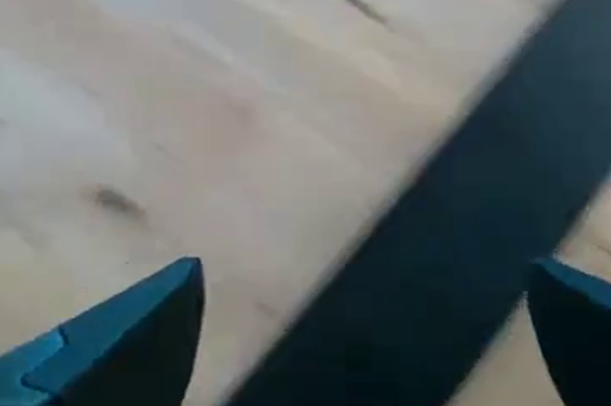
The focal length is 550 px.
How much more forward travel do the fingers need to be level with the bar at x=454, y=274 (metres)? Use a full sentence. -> The remaining forward travel before the fingers are even with the bar at x=454, y=274 is 0.059 metres.
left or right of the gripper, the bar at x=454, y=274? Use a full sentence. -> To line up with the bar at x=454, y=274, the gripper must shift right.
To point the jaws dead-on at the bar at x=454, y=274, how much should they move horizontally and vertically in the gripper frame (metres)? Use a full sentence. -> It's 0.032 metres to the right and 0.031 metres down in the gripper's frame.
